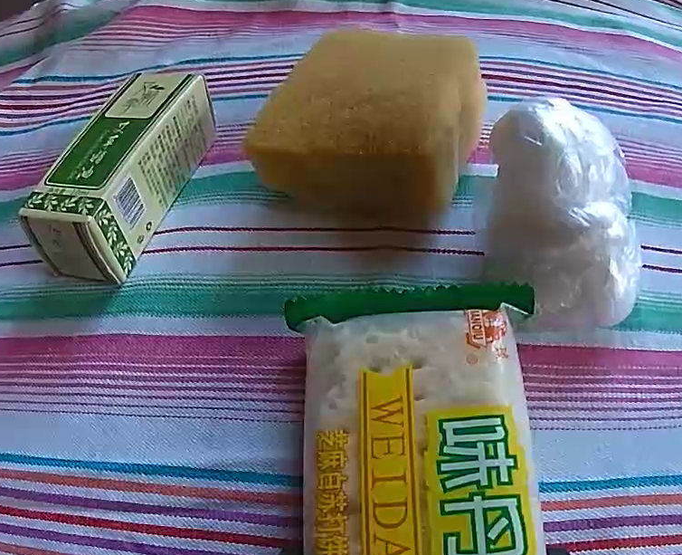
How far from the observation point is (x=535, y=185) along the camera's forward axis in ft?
0.436

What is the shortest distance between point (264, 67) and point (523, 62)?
0.108 m

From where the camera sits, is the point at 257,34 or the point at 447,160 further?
the point at 257,34

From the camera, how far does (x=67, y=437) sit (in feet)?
0.443

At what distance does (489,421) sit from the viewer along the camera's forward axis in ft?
0.348

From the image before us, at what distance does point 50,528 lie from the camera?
0.394 ft

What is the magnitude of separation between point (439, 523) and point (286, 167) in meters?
0.104

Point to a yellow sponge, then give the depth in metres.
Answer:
(368, 119), 0.151 metres

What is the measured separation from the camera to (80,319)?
158 millimetres

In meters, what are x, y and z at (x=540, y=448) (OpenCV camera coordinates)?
(0.048, 0.040, 0.123)

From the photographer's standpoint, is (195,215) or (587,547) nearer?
(587,547)

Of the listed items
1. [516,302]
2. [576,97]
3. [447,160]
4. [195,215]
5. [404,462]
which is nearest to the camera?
[404,462]

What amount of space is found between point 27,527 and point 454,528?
11.1cm

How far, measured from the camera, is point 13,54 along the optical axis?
272 mm

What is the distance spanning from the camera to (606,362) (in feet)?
0.445

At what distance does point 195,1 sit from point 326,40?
122 mm

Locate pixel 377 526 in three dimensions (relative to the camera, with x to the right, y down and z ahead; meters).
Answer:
(0.006, 0.047, 0.098)

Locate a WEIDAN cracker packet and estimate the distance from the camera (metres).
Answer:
(427, 503), 0.098 metres

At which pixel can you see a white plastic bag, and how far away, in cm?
[566,214], 13.0 cm

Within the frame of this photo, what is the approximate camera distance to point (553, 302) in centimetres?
13.3

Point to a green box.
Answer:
(119, 177)
